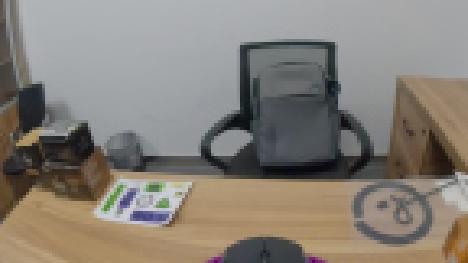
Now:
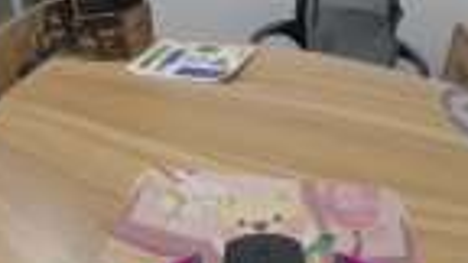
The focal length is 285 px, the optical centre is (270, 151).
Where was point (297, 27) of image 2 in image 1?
[245, 119]
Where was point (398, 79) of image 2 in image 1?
[313, 193]
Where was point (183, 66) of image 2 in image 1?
[136, 209]
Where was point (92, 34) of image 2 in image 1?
[61, 179]
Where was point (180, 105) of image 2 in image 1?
[136, 252]
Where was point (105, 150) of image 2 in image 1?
out of view
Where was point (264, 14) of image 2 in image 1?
[219, 100]
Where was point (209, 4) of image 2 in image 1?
[167, 96]
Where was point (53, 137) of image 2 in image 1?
out of view
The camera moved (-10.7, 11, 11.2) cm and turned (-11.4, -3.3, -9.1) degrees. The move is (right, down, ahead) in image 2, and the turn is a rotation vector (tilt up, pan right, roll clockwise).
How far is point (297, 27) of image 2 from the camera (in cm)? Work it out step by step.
In image 1: (245, 119)
Lens distortion: too large to triangulate
Estimated depth: about 107.6 cm
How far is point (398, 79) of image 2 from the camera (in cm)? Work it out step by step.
In image 1: (313, 193)
Lens distortion: too large to triangulate
Estimated depth: about 44.2 cm
